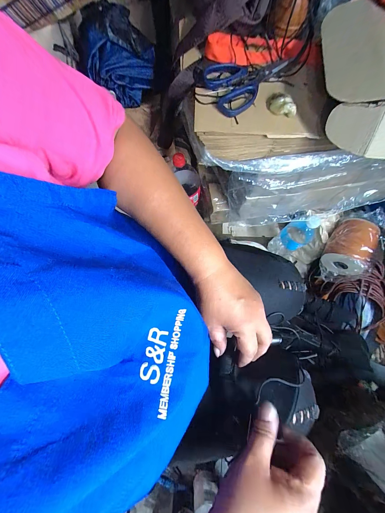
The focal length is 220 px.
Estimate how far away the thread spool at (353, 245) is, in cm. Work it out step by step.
Edges: (349, 218), (349, 277)
True size ≈ 16.9 cm
Apparent size = 277 - 218 = 59 px
Depth = focal length * true size / apparent size = 220 * 16.9 / 59 = 63.0 cm
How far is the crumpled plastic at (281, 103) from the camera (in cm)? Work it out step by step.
Edges: (266, 106), (296, 106)
True size ≈ 4.8 cm
Apparent size = 296 - 266 = 30 px
Depth = focal length * true size / apparent size = 220 * 4.8 / 30 = 35.2 cm
